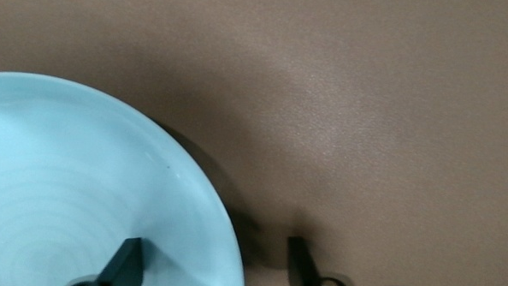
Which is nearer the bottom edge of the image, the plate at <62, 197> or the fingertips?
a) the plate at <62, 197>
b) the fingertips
b) the fingertips
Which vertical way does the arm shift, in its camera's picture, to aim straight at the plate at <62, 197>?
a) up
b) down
a) up
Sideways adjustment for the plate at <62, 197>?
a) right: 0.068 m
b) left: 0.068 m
b) left: 0.068 m
